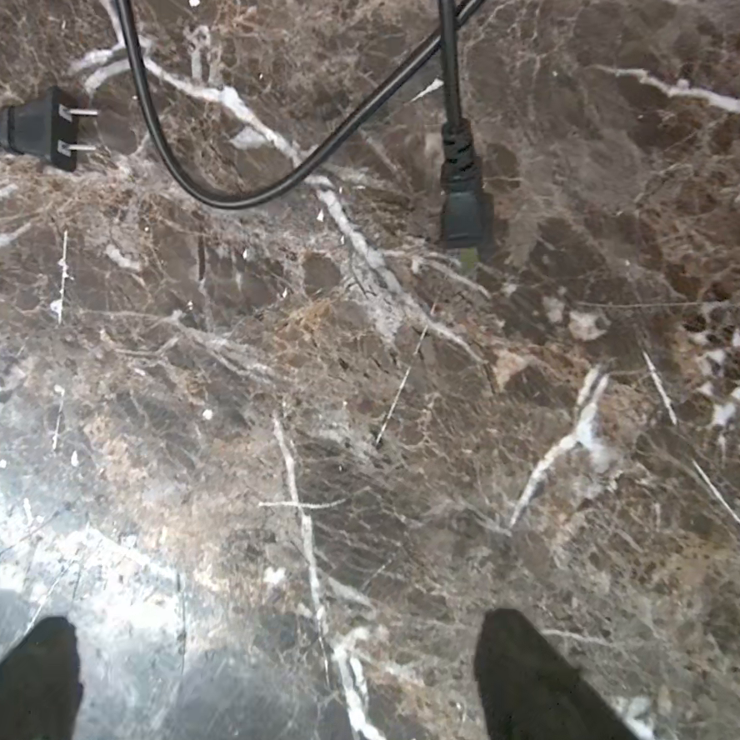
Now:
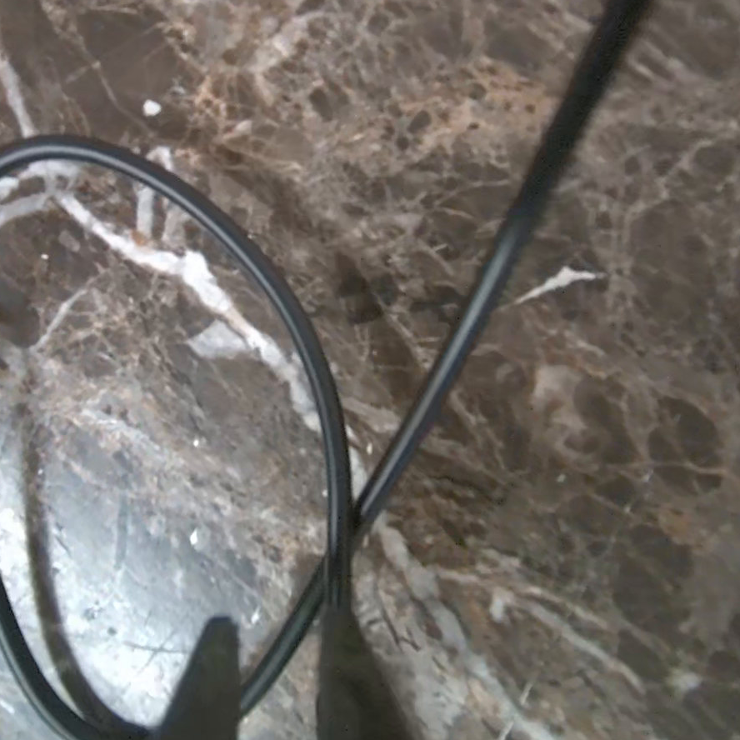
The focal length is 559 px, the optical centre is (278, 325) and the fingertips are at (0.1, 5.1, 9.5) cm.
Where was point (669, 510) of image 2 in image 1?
[497, 202]
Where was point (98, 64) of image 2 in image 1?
out of view
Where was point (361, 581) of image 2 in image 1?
[342, 263]
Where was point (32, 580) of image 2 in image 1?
[150, 293]
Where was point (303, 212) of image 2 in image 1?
[291, 59]
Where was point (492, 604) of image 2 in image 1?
[412, 264]
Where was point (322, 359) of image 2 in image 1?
[310, 143]
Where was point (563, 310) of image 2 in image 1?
[436, 102]
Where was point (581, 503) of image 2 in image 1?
[453, 204]
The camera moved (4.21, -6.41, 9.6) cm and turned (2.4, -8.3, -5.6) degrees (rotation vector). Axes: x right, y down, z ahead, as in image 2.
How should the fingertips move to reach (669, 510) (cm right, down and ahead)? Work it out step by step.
Same point in image 1: (497, 202)
Lens distortion: small, but non-square pixels can throw off triangulation
Estimated depth ~ 11.9 cm
Right of the camera ~ 8.3 cm
Down from the camera ~ 3.7 cm
Offset = (right, down, depth) - fingertips = (8.3, 3.7, 11.9) - (0.1, 5.1, 9.5) = (8.2, -1.4, 2.4) cm
Between the fingers? no
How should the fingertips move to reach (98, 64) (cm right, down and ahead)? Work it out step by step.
Same point in image 1: out of view, so can't triangulate
Estimated depth ~ 13.9 cm
Right of the camera ~ -4.5 cm
Down from the camera ~ -6.0 cm
Offset = (right, down, depth) - fingertips = (-4.5, -6.0, 13.9) - (0.1, 5.1, 9.5) = (-4.6, -11.1, 4.4) cm
Between the fingers? no
